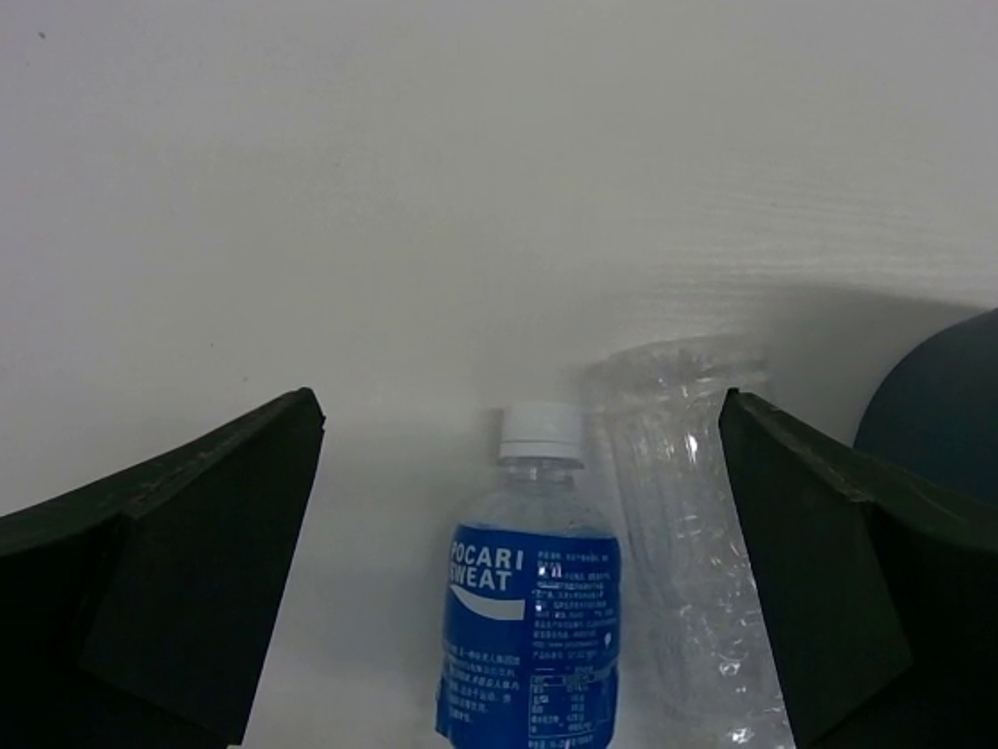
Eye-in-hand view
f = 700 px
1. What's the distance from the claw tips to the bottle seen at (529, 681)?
The bottle seen at (529, 681) is located 115 mm from the end effector's fingertips.
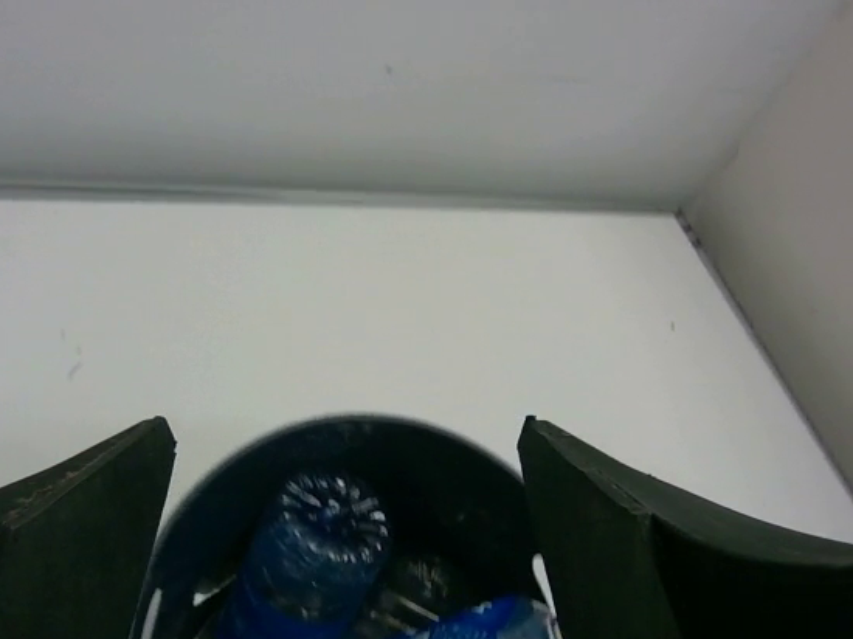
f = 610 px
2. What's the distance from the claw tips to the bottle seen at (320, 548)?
The bottle seen at (320, 548) is located 152 mm from the end effector's fingertips.
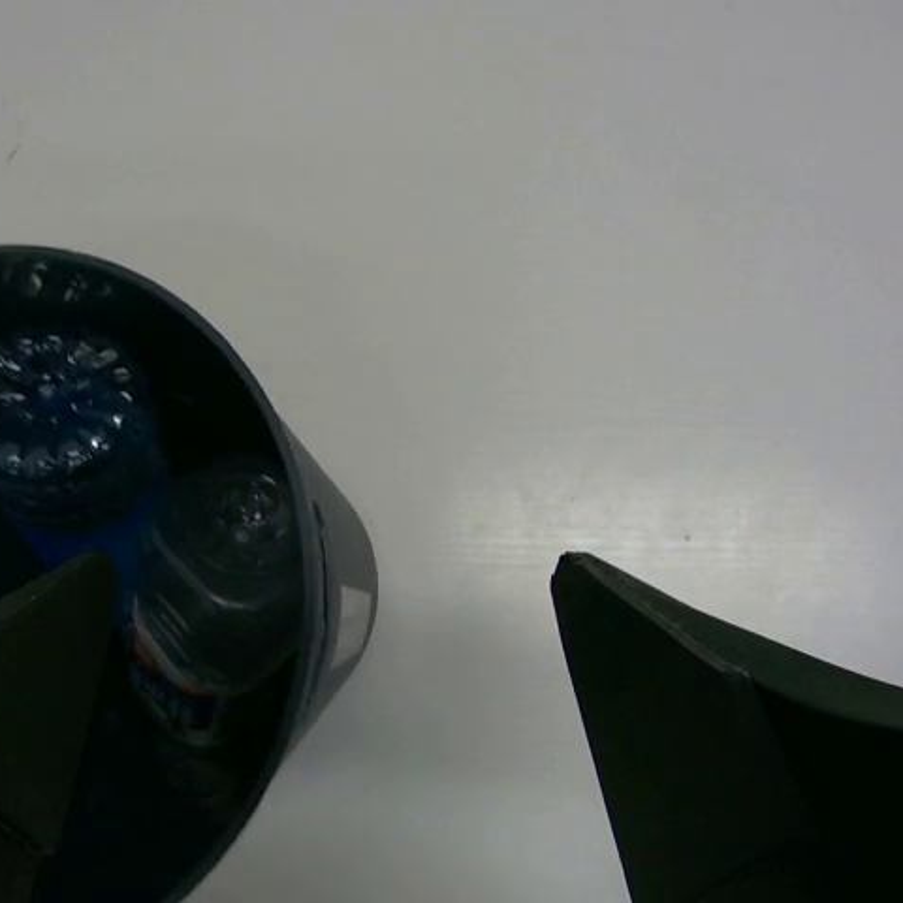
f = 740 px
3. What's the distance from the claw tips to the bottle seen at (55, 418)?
The bottle seen at (55, 418) is located 127 mm from the end effector's fingertips.
